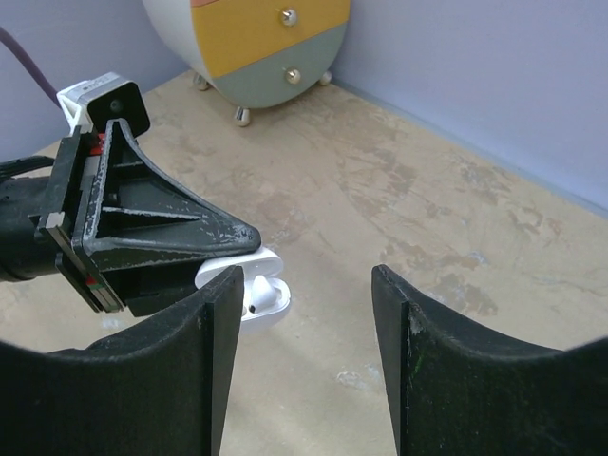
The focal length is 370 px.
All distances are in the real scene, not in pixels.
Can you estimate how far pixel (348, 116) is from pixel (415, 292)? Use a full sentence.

distance from pixel (415, 292) to pixel (348, 116) is roughly 47.6 cm

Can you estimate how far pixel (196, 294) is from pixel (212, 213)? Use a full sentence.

distance from pixel (212, 213) to pixel (196, 294) is roughly 9.8 cm

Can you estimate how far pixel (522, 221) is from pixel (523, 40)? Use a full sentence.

distance from pixel (523, 40) to pixel (522, 221) is roughly 19.8 cm

